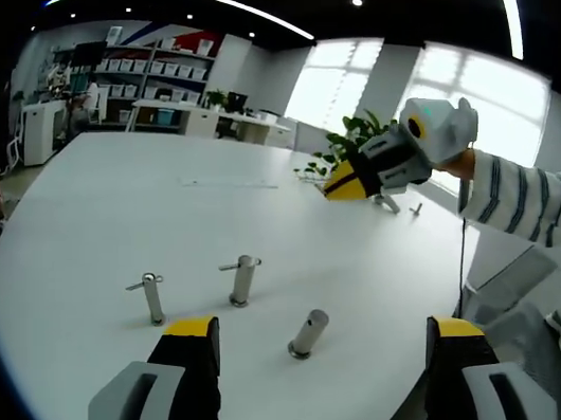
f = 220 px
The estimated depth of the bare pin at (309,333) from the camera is 0.19 meters.
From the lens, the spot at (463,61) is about 1.55 meters away.
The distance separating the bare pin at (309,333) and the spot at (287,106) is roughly 4.60 meters.
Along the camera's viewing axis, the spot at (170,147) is 0.75 meters out.
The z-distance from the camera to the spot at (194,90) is 4.21 meters.
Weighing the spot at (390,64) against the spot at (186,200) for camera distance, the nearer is the spot at (186,200).
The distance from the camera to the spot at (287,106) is 4.22 meters.
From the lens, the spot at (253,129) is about 3.51 meters away.
